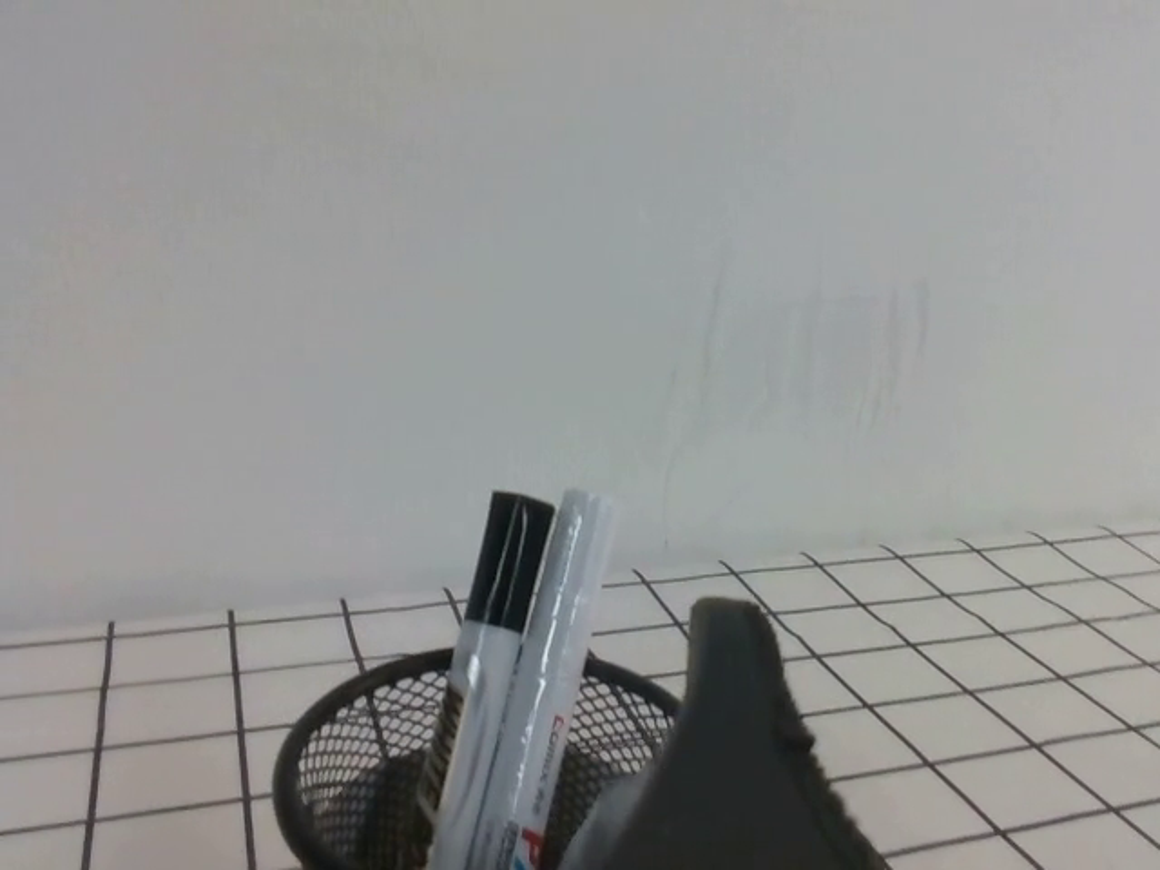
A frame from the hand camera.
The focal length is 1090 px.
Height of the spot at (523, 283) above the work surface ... 0.146 metres.
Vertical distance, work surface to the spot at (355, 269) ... 0.153 metres.
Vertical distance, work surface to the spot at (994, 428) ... 0.060 metres.
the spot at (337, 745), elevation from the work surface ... 0.097 metres.
